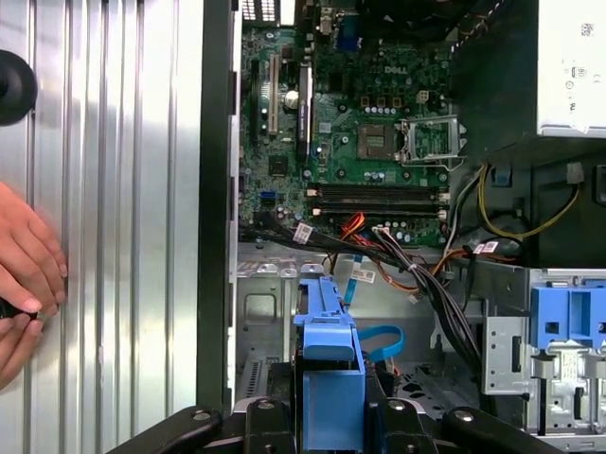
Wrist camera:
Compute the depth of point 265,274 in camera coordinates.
Somewhere near 28.0 centimeters.

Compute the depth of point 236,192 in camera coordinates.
Somewhere near 27.4 centimeters.

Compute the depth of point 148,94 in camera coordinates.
Somewhere near 43.0 centimeters.

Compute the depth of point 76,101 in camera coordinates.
Somewhere near 42.6 centimeters.

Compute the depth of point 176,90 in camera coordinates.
Somewhere near 43.2 centimeters.

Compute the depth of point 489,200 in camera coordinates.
Somewhere near 44.5 centimeters.

